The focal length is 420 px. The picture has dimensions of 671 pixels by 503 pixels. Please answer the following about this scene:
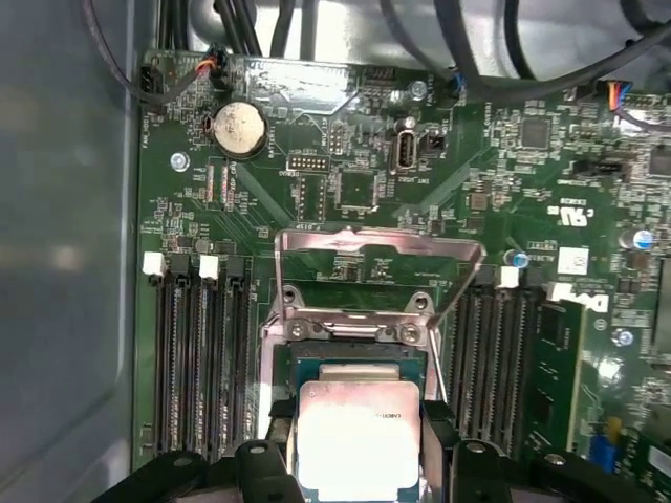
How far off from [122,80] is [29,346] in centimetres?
8.9

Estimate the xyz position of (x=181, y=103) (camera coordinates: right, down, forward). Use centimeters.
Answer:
(-6.2, -6.2, 16.8)

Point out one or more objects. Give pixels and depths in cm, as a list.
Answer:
- socket [338, 350]: 15.5 cm
- load plate [377, 242]: 17.6 cm
- cpu [361, 436]: 14.1 cm
- thin lever [436, 361]: 18.0 cm

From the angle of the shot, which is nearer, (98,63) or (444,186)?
(98,63)

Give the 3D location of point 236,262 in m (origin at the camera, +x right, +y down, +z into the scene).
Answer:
(-0.038, 0.002, 0.160)

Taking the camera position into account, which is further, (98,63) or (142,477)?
(98,63)

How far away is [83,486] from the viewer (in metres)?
0.146

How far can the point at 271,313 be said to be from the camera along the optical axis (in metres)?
0.175

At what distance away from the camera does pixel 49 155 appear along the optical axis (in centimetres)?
11.6

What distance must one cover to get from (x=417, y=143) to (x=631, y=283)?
0.377 feet

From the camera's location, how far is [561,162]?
0.179m

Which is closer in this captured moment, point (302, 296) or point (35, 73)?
point (35, 73)

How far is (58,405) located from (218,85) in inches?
4.96

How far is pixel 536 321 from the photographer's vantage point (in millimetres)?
176

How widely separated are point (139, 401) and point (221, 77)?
13.7 cm

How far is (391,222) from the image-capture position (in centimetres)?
17.7

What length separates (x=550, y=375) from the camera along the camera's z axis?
164 mm

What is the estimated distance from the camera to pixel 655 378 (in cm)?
18.9
